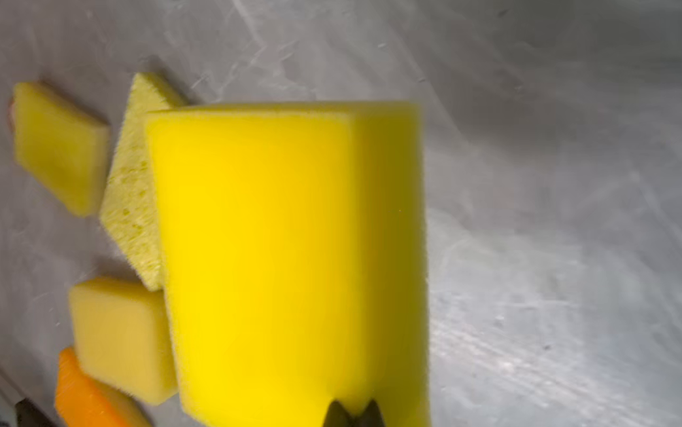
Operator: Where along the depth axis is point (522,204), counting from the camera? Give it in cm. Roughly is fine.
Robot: ~18 cm
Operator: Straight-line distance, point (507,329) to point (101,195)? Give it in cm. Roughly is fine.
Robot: ~31 cm
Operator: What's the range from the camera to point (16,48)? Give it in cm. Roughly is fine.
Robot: ~41 cm
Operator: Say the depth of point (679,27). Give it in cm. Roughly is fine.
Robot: ~14 cm
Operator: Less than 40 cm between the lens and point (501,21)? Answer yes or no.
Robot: yes
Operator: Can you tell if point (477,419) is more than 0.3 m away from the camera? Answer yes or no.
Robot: no
